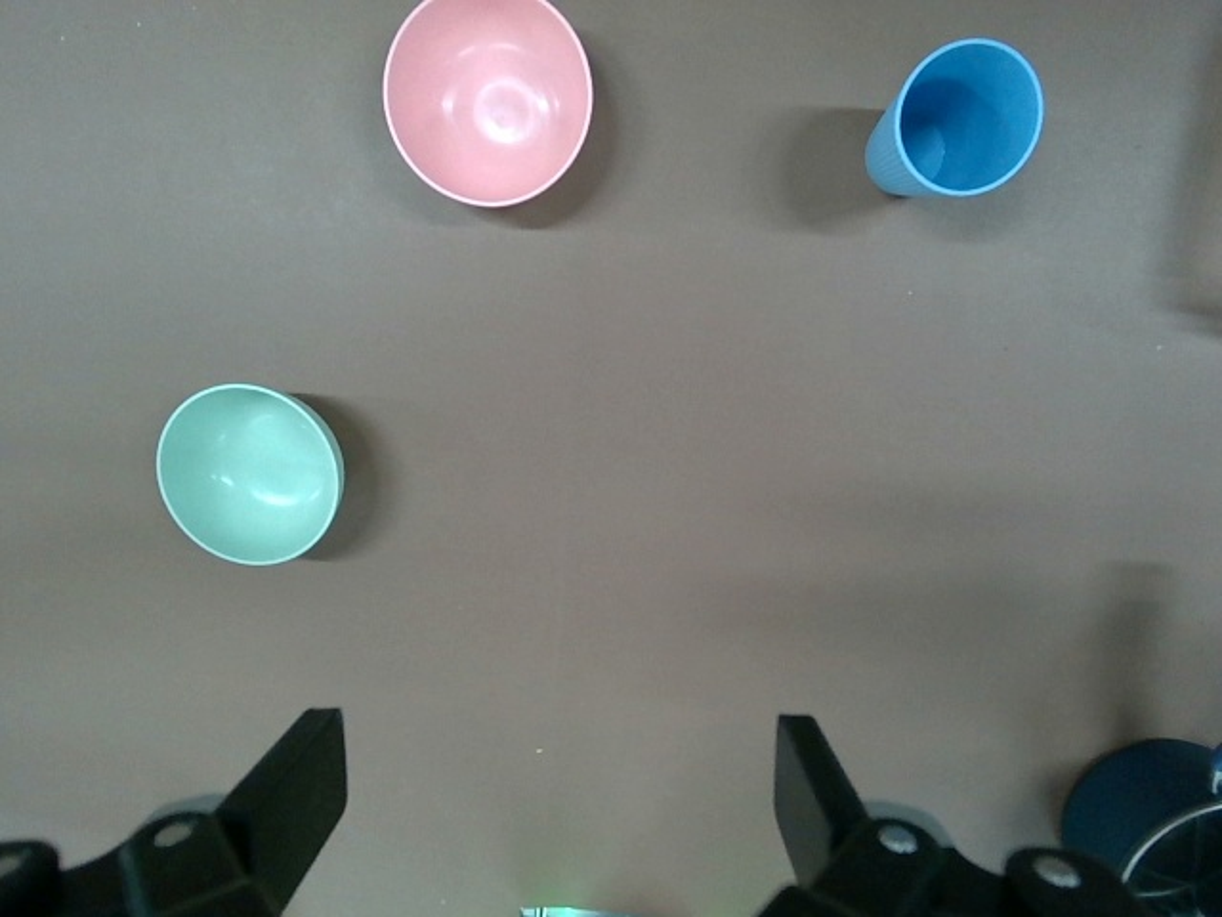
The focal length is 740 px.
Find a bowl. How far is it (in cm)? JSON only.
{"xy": [485, 81], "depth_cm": 50.6}
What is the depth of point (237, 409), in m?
0.549
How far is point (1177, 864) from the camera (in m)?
0.528
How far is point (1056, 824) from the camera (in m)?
0.623
